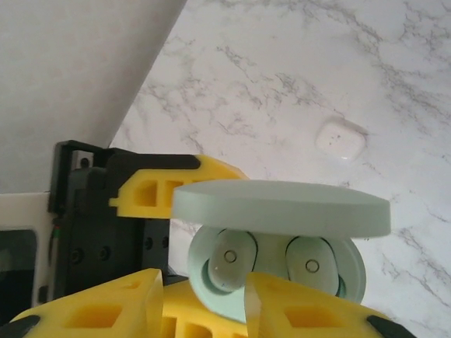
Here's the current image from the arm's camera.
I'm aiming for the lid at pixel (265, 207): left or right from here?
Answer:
right
